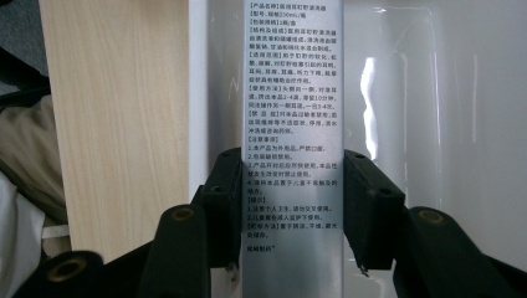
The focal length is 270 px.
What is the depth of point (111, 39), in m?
0.241
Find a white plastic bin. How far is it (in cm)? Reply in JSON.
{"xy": [435, 124], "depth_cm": 22.5}
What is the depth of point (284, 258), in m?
0.079
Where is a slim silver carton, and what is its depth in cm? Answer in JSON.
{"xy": [290, 124], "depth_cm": 8.3}
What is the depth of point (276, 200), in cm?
8.1
